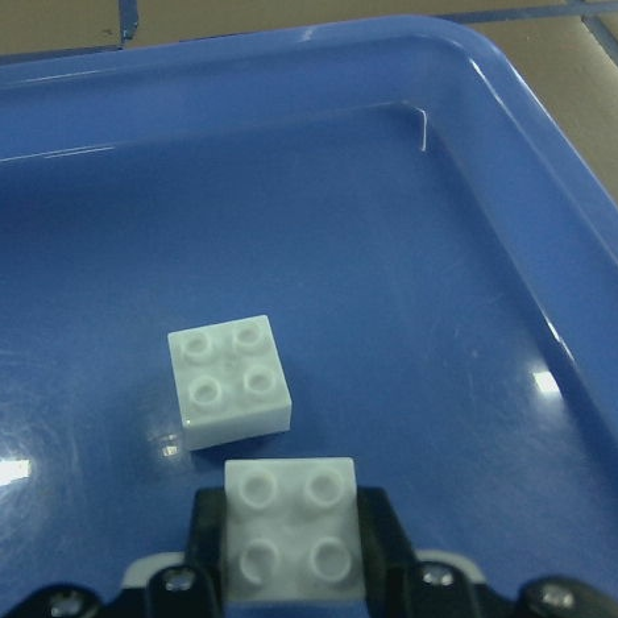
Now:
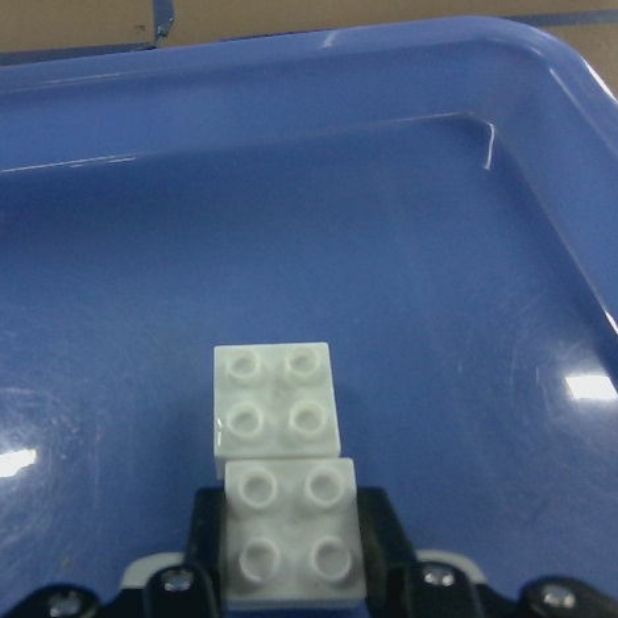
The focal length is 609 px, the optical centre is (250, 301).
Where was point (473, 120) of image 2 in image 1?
[408, 108]
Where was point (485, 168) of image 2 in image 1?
[421, 150]
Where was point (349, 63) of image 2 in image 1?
[295, 60]
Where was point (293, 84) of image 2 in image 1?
[245, 80]
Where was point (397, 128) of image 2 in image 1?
[342, 118]
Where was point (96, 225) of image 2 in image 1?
[71, 211]
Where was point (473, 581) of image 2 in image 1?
on the gripper
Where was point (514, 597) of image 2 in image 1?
on the gripper
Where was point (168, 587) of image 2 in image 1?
on the gripper
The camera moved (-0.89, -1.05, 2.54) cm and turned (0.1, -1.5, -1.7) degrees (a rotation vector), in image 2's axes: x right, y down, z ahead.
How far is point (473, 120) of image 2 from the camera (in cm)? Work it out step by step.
In image 1: (408, 108)
Lens distortion: small
Without the rotation = (408, 108) rotated by (-0.1, 1.5, 1.7) degrees = (431, 113)
Disparity in x = 431 - 473 = -42 px
Pixels from centre = 431 - 250 = 181 px
Depth = (focal length × move right - pixels from centre × move ahead) / disparity = (609 × (-0.89) - 181 × 2.54) / (-42) = (-542.01 - 459.74) / (-42) = -1001.75 / (-42) = 23.9 cm
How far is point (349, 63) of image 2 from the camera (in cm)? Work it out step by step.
In image 1: (295, 60)
Lens distortion: small
Without the rotation = (295, 60) rotated by (-0.1, 1.5, 1.7) degrees = (318, 62)
Disparity in x = 318 - 349 = -31 px
Pixels from centre = 318 - 250 = 68 px
Depth = (focal length × move right - pixels from centre × move ahead) / disparity = (609 × (-0.89) - 68 × 2.54) / (-31) = (-542.01 - 172.72) / (-31) = -714.73 / (-31) = 23.1 cm
